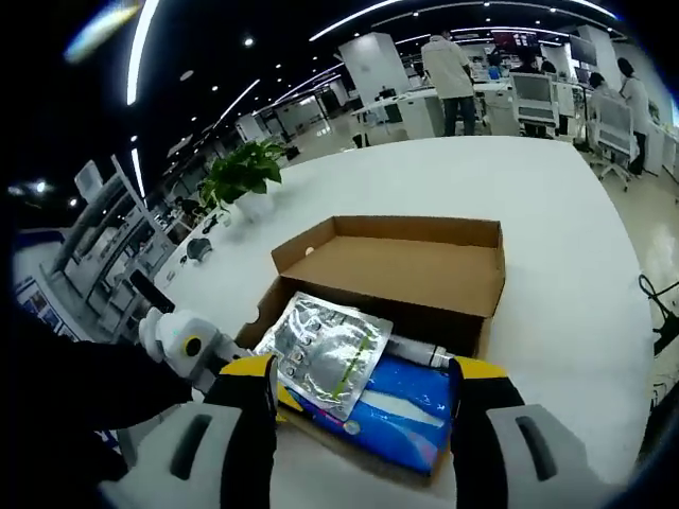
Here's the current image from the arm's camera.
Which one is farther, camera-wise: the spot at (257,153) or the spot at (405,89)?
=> spot at (405,89)
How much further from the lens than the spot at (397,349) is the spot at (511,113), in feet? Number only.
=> 4.9
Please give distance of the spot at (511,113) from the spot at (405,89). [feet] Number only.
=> 11.7
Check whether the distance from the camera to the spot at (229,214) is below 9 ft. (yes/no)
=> Yes.
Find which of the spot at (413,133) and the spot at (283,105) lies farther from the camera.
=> spot at (283,105)
